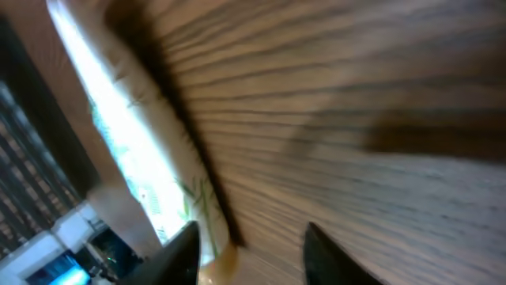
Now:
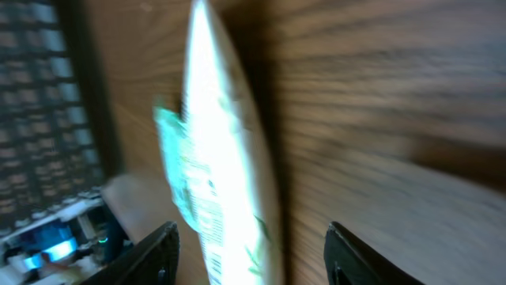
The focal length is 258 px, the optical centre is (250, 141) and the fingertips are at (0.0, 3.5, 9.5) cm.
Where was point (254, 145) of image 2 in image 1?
[151, 114]
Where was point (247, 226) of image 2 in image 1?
[172, 191]
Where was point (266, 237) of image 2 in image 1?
[188, 193]
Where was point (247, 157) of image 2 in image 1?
[145, 126]
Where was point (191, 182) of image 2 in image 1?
[125, 167]
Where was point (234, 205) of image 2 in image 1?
[155, 174]
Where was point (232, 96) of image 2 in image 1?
[115, 76]
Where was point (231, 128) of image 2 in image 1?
[125, 106]
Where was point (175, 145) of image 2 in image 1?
[107, 138]
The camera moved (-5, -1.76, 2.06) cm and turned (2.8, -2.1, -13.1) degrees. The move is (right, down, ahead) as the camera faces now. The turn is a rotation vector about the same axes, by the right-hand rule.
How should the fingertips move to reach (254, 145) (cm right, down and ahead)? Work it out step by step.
In image 1: (151, 114)
Lens distortion: small
Corrected for the turn = (151, 114) rotated by (-2.8, 2.1, 13.1) degrees = (169, 107)
Disparity in x = 169 − 254 = -85 px
Pixels from centre = 169 − 250 = -81 px
Depth = (focal length × move right − pixels from centre × move ahead) ÷ disparity = (258 × (-5) − (-81) × 2.06) ÷ (-85) = (-1290 − (-166.86)) ÷ (-85) = -1123.14 ÷ (-85) = 13.2 cm
Right of the camera = (x − centre x) × depth ÷ focal length = (254 − 250) × 13.2 ÷ 258 = 0.2 cm
Down from the camera = (y − centre y) × depth ÷ focal length = (145 − 141) × 13.2 ÷ 258 = 0.2 cm
From the fingertips = (right, down, depth) − fingertips = (0.2, 0.2, 13.2) − (0.0, 3.5, 9.5) = (0.2, -3.3, 3.7) cm
Is that point where the fingertips would close? no
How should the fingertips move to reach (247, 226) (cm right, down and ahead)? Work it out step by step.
In image 1: (172, 191)
Lens distortion: small
Corrected for the turn = (172, 191) rotated by (-2.8, 2.1, 13.1) degrees = (171, 186)
Disparity in x = 171 − 247 = -76 px
Pixels from centre = 171 − 250 = -79 px
Depth = (focal length × move right − pixels from centre × move ahead) ÷ disparity = (258 × (-5) − (-79) × 2.06) ÷ (-76) = (-1290 − (-162.74)) ÷ (-76) = -1127.26 ÷ (-76) = 14.8 cm
Right of the camera = (x − centre x) × depth ÷ focal length = (247 − 250) × 14.8 ÷ 258 = -0.2 cm
Down from the camera = (y − centre y) × depth ÷ focal length = (226 − 141) × 14.8 ÷ 258 = 4.9 cm
From the fingertips = (right, down, depth) − fingertips = (-0.2, 4.9, 14.8) − (0.0, 3.5, 9.5) = (-0.2, 1.4, 5.3) cm
Is that point where the fingertips would close? no
